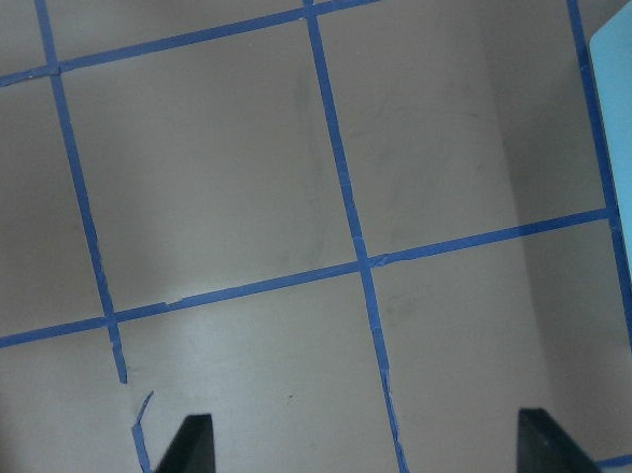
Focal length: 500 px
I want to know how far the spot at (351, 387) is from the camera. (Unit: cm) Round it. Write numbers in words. forty-seven centimetres
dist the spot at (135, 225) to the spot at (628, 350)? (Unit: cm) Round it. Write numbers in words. forty-eight centimetres
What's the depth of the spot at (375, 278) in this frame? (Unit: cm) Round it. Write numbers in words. forty-seven centimetres
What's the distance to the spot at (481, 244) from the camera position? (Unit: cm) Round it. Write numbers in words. forty-six centimetres
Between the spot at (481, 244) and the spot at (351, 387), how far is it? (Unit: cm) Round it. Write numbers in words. eighteen centimetres
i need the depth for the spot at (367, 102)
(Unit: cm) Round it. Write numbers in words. forty-six centimetres
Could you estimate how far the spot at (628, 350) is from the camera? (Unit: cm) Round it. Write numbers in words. forty-seven centimetres
